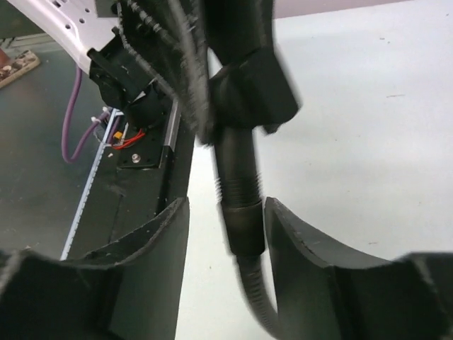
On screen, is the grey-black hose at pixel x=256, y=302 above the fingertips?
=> no
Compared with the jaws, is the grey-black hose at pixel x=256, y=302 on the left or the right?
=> right
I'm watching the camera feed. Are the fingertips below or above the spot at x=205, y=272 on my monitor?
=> above
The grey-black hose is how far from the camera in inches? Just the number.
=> 5.5
